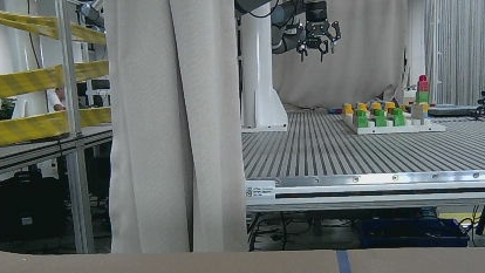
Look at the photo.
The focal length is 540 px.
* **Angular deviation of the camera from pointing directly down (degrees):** 86
